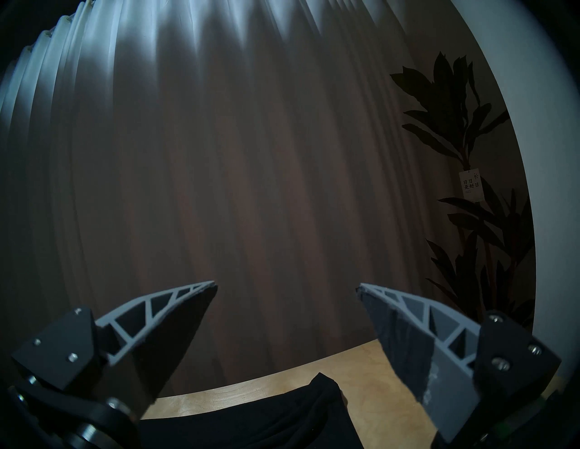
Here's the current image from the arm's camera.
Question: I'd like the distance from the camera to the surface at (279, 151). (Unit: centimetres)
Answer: around 93.5 centimetres

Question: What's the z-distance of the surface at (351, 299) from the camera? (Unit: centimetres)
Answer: around 96.0 centimetres

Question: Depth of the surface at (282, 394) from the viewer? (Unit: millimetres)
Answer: around 337 millimetres

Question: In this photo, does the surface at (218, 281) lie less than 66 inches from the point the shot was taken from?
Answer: yes

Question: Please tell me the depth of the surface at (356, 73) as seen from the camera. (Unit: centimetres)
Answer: around 99.9 centimetres

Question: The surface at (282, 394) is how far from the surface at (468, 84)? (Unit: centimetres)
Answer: around 119.5 centimetres

